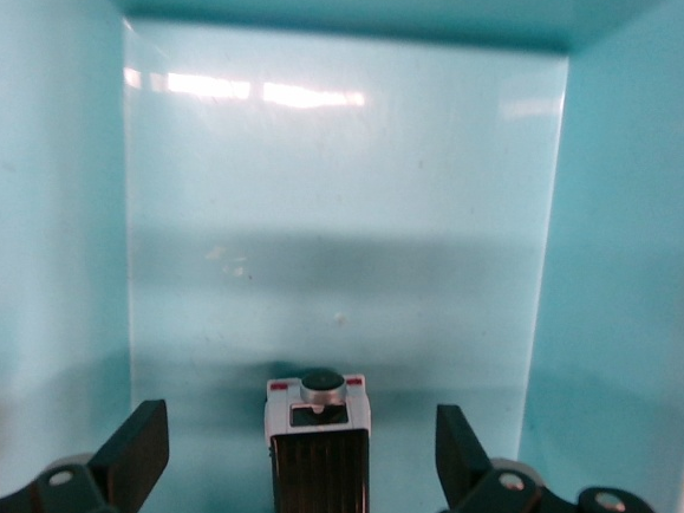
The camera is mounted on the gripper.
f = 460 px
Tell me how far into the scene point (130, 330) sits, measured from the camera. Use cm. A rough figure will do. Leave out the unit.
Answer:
24
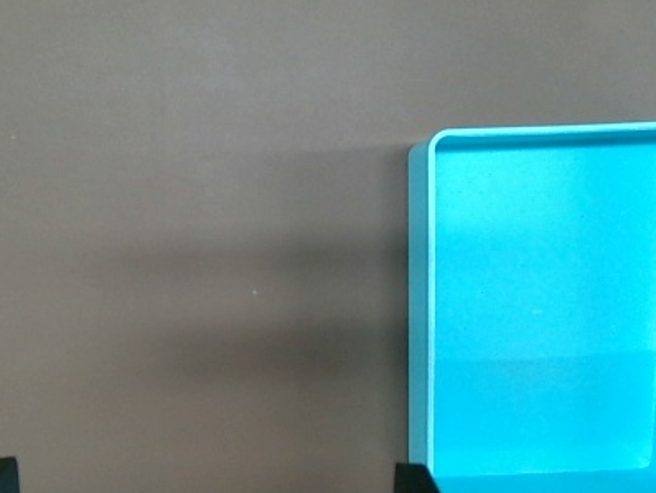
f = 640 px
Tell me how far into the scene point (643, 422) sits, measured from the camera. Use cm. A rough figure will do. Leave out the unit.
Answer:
60
